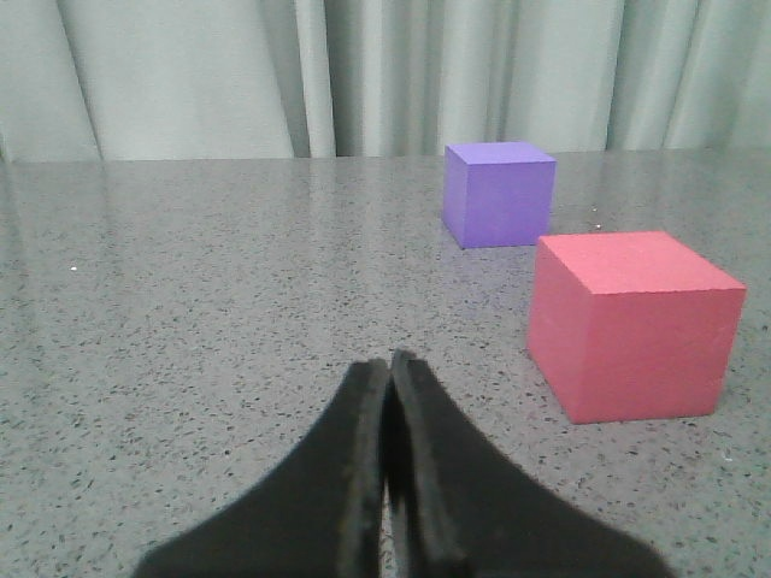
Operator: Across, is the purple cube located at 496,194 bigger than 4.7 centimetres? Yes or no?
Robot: yes
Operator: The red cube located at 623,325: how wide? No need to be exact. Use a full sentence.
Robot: The width across the red cube located at 623,325 works out to 8 centimetres.
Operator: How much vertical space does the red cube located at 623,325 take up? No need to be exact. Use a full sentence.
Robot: In this pose, the height of the red cube located at 623,325 is 6 centimetres.
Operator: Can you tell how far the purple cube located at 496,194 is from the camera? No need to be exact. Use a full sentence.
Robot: In this image, the depth of the purple cube located at 496,194 is roughly 39 centimetres.
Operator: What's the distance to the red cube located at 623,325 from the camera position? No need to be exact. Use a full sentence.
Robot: Judging by eye, the red cube located at 623,325 is 22 centimetres from the camera.
